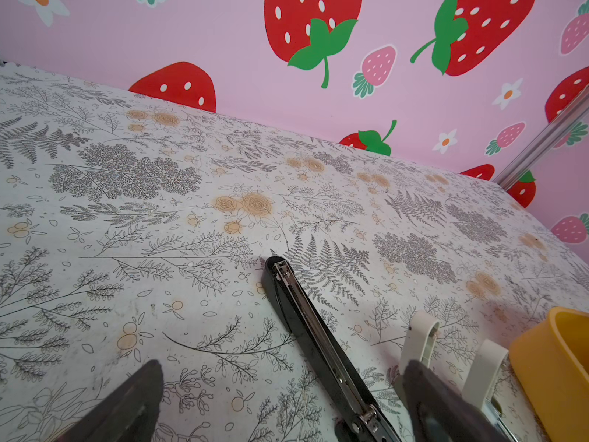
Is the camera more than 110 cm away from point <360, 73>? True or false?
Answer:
false
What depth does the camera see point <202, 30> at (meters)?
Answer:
Somewhere near 0.426 m.
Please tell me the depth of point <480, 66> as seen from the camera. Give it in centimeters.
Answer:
55.8 cm, roughly.
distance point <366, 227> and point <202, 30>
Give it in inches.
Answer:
About 16.2 in, straight-line.
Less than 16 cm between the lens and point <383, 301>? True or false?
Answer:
false
